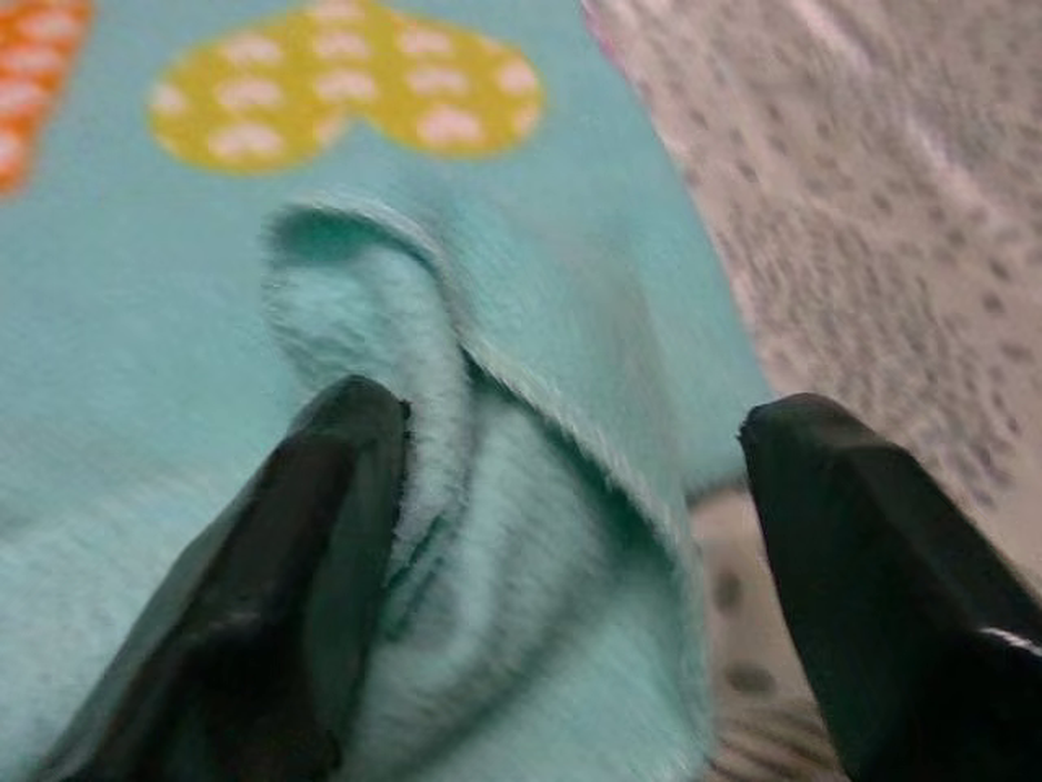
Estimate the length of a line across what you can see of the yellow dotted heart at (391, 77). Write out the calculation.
Actual span ≈ 12.2 cm
Edge pixels: (152, 98), (533, 66)
Apparent span = sqrt((533 - 152)^2 + (98 - 66)^2) = 382 px
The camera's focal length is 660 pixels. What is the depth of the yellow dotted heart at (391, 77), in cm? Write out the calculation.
Depth = focal length * actual span / apparent span = 660 * 12.2 / 382 = 21.1 cm
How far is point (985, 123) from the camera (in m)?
0.235
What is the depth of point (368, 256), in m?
0.097
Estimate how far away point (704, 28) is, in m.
0.270
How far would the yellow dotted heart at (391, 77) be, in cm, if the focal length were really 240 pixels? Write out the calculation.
Depth = focal length * actual span / apparent span = 240 * 12.2 / 382 = 7.7 cm
